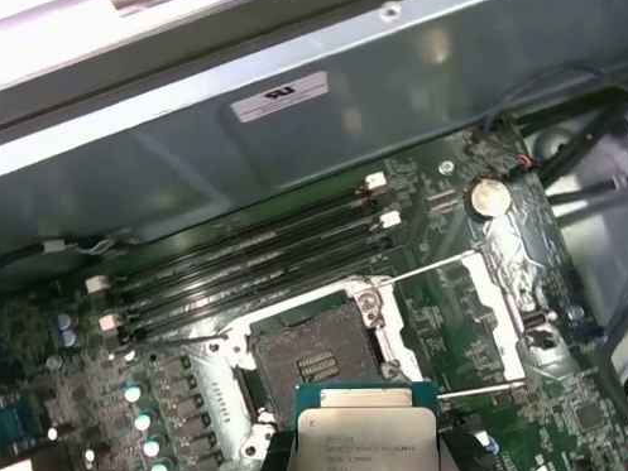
Seen from the camera, the point at (526, 200) lies at a depth of 26.0 centimeters.
Along the camera's viewing axis, the cpu cover at (499, 312) is 25.3 centimeters out.
Seen from the camera, the point at (5, 201) lies at a depth of 17.1 centimeters.
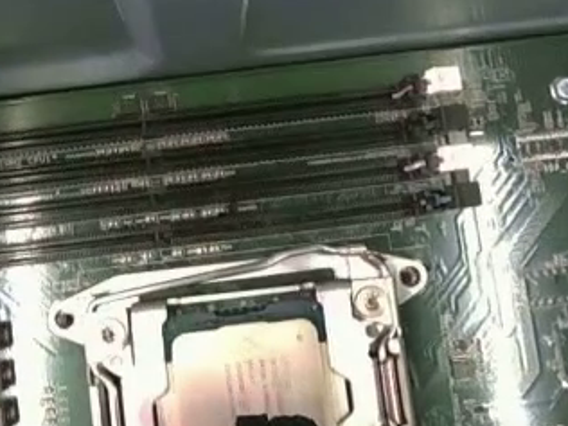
Seen from the camera, the cpu cover at (381, 353) lies at a depth of 19.2 centimeters.
Along the camera's viewing axis, the point at (9, 44) is 16.8 centimeters out.
Seen from the camera, the point at (426, 351) lies at a depth of 19.9 centimeters.
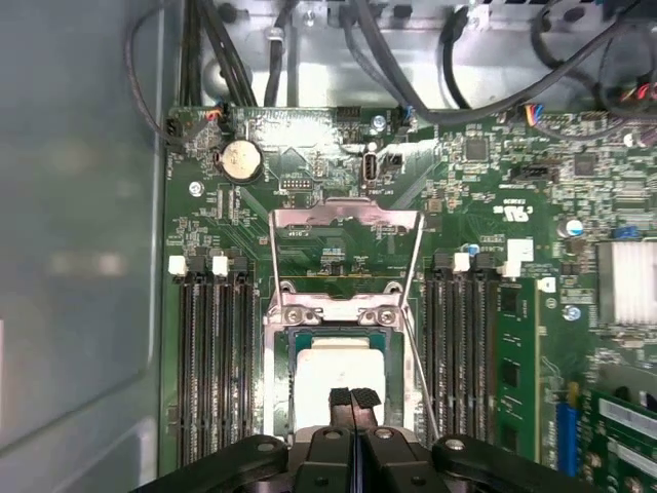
Seen from the camera, the thin metal cpu cover at (344, 215) lies at a depth of 20.8 centimeters.
Along the camera's viewing axis, the flat square cpu at (331, 373) is 19.8 centimeters out.
Seen from the camera, the circuit board at (482, 220) lies at a depth of 21.2 centimeters.
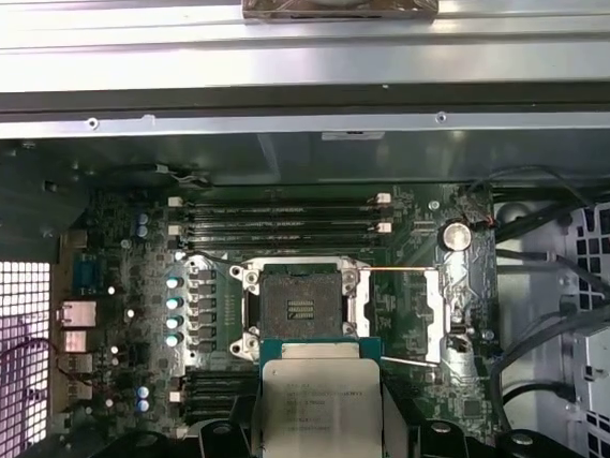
Seen from the camera, the point at (264, 204) lies at a depth of 31.4 centimeters.
Along the camera's viewing axis, the point at (494, 104) is 16.8 centimeters out.
Seen from the camera, the point at (113, 19) lies at a depth of 34.0 centimeters.
